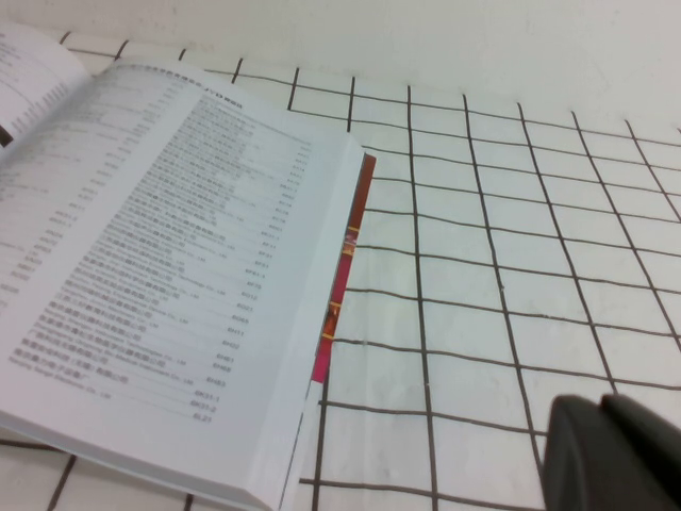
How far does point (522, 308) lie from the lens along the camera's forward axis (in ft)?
1.202

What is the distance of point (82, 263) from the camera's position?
0.299 metres

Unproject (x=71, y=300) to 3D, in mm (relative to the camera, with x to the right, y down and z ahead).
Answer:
(-117, 14, 285)

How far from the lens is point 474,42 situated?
1.763ft

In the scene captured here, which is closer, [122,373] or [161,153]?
[122,373]

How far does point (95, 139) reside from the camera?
0.362m

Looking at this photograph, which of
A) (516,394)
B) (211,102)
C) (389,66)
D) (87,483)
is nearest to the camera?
(87,483)

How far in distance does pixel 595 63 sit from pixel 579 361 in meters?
0.312

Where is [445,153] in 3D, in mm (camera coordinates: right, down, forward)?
(80, -87, 487)

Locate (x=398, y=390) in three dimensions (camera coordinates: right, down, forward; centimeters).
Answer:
(2.8, 5.7, 30.6)

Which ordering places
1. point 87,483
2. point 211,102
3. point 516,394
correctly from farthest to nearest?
point 211,102
point 516,394
point 87,483

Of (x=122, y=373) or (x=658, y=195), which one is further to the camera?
(x=658, y=195)

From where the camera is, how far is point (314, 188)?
0.410 meters

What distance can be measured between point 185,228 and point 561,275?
225mm

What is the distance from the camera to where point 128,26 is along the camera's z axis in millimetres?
543

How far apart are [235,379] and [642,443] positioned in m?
0.204

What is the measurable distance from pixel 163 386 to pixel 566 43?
17.27 inches

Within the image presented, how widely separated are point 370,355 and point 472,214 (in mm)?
154

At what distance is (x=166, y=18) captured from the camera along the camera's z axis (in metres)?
0.537

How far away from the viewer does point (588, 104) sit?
569mm

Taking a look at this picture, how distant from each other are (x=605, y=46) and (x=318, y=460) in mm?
437

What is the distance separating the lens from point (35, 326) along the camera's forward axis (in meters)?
0.271
